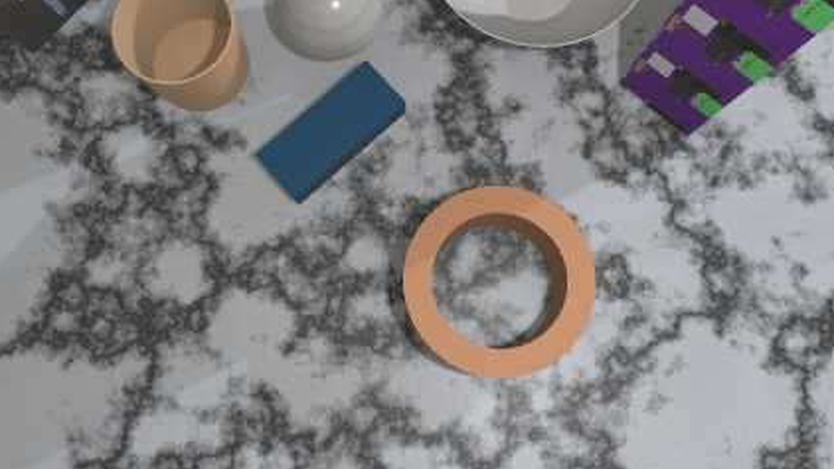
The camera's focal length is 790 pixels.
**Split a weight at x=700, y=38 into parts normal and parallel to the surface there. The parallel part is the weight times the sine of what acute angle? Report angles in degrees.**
90 degrees

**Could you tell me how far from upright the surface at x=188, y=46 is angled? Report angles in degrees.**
90 degrees

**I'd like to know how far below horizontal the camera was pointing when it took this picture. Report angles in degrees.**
82 degrees

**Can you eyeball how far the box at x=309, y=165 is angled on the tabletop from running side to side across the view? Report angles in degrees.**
42 degrees

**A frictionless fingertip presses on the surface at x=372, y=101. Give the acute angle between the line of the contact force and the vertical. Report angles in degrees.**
0 degrees

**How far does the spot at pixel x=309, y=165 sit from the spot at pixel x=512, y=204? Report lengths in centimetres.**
12.6 cm

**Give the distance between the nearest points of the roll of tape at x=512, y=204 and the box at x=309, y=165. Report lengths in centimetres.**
6.5 cm

